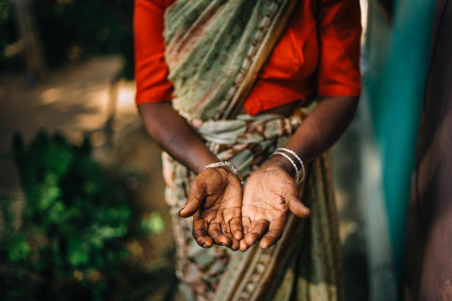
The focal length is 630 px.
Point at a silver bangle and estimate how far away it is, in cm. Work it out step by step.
Position in the image: (226, 165)
Edges: (209, 164), (241, 174)
Size in the image = √((241 − 209)² + (174 − 164)²) = 34 px
Actual size ≈ 6.2 cm
Distance = focal length × actual size ÷ size in the image = 630 × 6.2 ÷ 34 = 114.9 cm
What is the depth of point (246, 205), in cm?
107.6
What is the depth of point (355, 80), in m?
1.165
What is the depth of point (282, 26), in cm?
113.0
